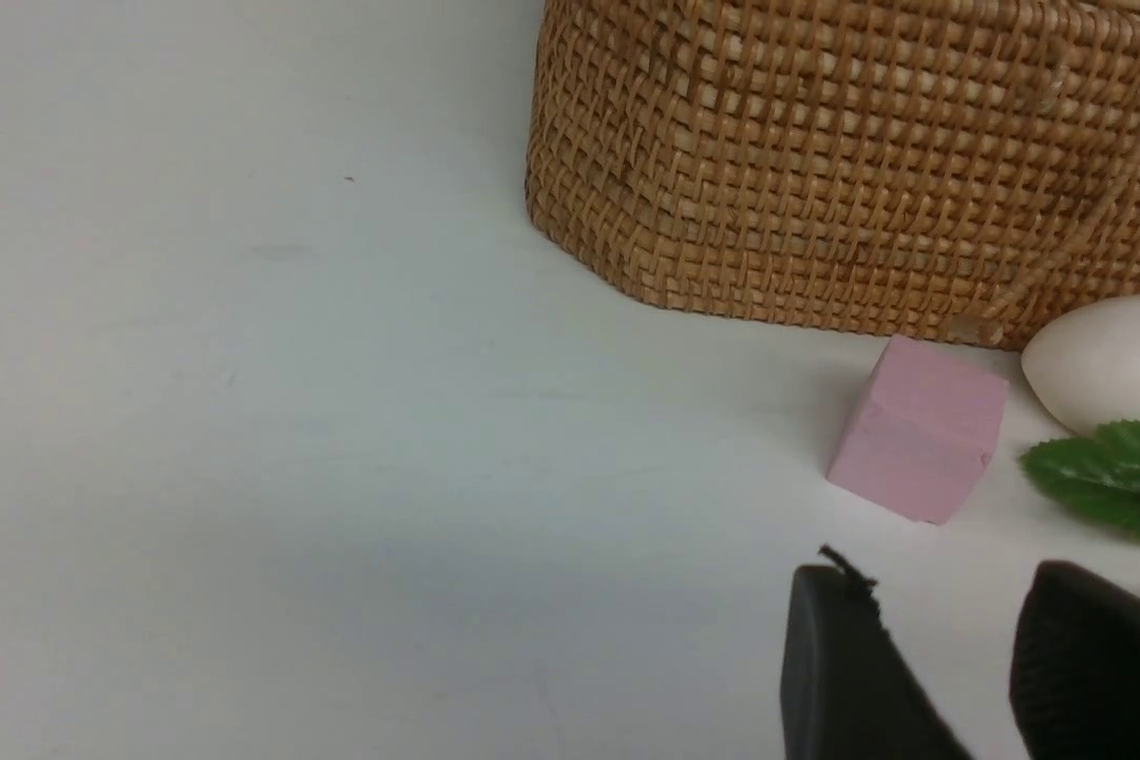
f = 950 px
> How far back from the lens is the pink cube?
Roughly 24.6 centimetres.
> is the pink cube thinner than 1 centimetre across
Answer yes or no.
no
